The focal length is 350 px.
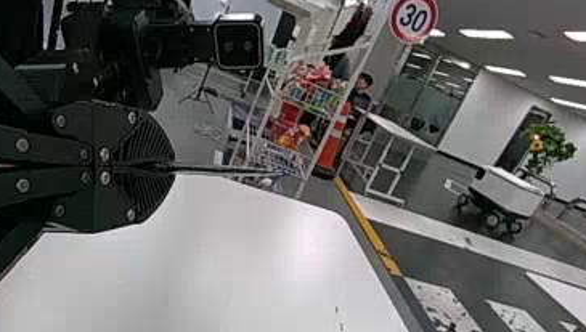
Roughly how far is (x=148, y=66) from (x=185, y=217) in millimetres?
408

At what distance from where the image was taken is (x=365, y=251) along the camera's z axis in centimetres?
250.1

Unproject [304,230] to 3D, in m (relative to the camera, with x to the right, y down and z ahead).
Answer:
(0.025, 0.147, 0.801)

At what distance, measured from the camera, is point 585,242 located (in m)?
5.368

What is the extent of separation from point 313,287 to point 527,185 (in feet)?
15.091

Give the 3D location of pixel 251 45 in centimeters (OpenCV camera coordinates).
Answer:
(-4.0, -11.6, 33.4)

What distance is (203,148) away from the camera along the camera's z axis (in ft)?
10.043

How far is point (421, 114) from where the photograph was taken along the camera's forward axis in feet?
20.227

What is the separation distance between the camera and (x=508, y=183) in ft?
13.912

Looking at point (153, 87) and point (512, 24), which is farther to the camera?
point (512, 24)

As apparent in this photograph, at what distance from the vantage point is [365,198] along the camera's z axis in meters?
3.606

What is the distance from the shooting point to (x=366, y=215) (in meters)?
3.142

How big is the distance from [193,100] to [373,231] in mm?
2853

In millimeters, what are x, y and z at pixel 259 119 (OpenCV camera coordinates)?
(-200, -274, 2044)

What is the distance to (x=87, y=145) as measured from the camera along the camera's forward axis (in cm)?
14.7

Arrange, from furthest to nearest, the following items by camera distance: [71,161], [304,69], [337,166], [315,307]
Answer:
[337,166]
[304,69]
[315,307]
[71,161]

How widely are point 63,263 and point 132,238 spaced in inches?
4.28

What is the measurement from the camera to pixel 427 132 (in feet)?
20.482

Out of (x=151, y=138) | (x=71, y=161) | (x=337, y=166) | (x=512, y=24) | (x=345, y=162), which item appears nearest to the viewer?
(x=71, y=161)

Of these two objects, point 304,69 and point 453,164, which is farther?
point 453,164

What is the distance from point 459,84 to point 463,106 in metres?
0.397

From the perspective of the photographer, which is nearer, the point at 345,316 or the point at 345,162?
the point at 345,316

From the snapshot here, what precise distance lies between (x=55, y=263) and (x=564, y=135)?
7618 mm
